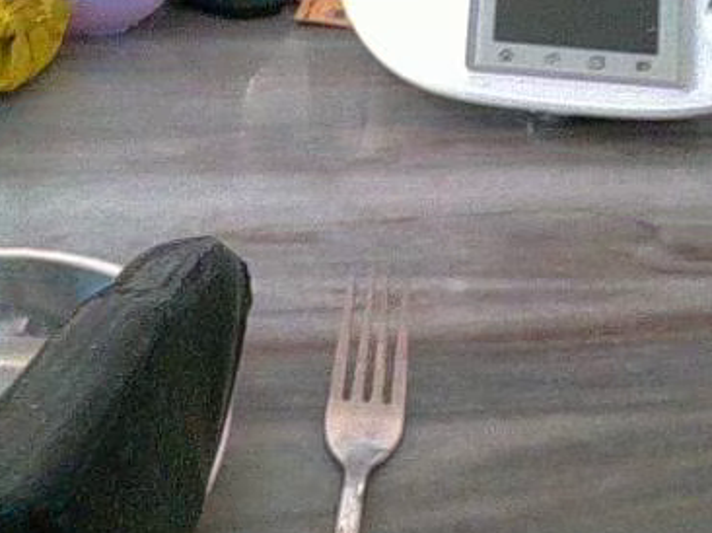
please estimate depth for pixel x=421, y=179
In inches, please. Somewhere near 14.8 inches.
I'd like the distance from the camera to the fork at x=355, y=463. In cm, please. 22.0 centimeters or so.
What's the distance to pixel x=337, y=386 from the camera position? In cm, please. It's 24.6 centimeters away.
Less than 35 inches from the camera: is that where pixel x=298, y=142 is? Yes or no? Yes
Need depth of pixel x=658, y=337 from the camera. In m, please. Estimated at 0.276 meters.
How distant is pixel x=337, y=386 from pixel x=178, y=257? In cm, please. I get 16.1 centimeters.
